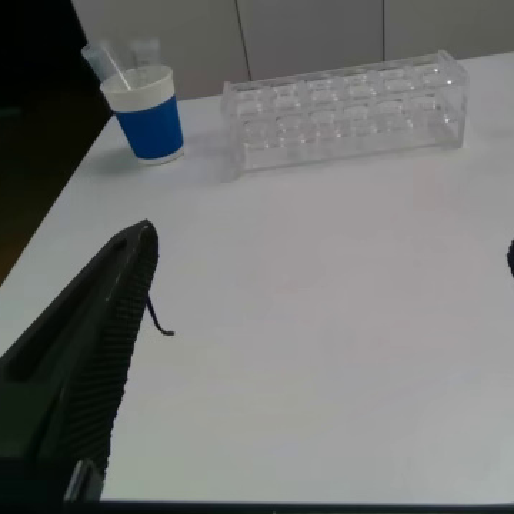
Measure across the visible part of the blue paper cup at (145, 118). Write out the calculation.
Real span ≈ 10.1 cm
Edges: (134, 70), (157, 163)
Span in pixels = √((157 - 134)² + (163 - 70)²) = 96 px
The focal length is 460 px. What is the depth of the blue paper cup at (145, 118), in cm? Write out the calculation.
Depth = focal length · real span / span in pixels = 460 · 10.1 / 96 = 48.4 cm
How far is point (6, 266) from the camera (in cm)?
177.3
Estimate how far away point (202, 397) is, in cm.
29.0
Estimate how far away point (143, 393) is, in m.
0.30
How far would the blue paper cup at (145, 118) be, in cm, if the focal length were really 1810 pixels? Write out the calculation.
Depth = focal length · real span / span in pixels = 1810 · 10.1 / 96 = 190.4 cm
